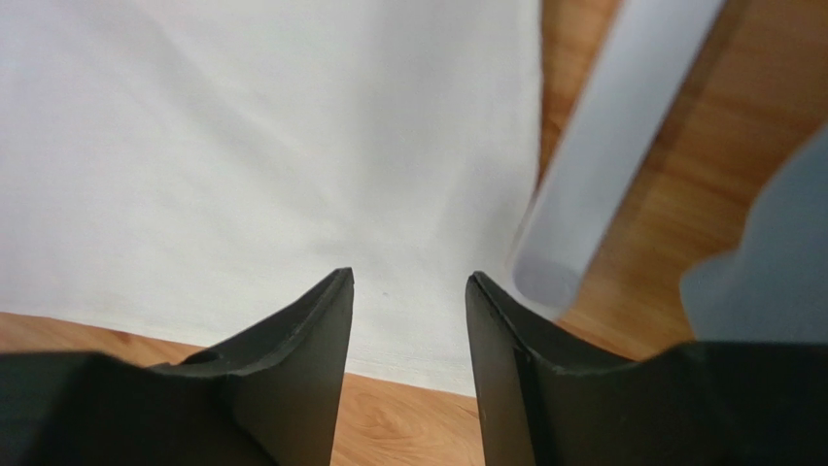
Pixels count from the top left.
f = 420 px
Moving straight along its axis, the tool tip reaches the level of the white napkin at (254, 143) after 9.9 centimetres.
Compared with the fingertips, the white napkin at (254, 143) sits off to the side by 8.4 centimetres left.
